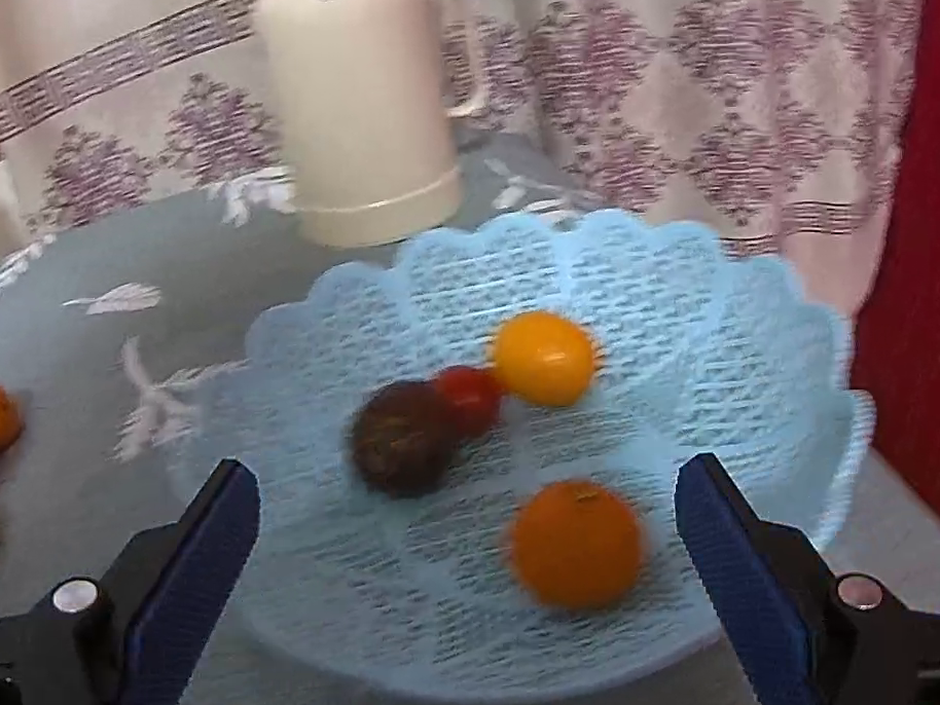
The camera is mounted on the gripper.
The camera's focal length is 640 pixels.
**Question:** The dark fruit at (407,435) stays put; if you carried the pale blue lattice plastic basket at (716,356) there, would you move it right or left across the image?
**Answer:** Left.

**Question:** To get the tomato at (470,388) over to the pale blue lattice plastic basket at (716,356), would it have to go right or left in the image?
**Answer:** Right.

**Question:** Is the width of the dark fruit at (407,435) over 2 cm? Reply YES or NO.
**Answer:** YES.

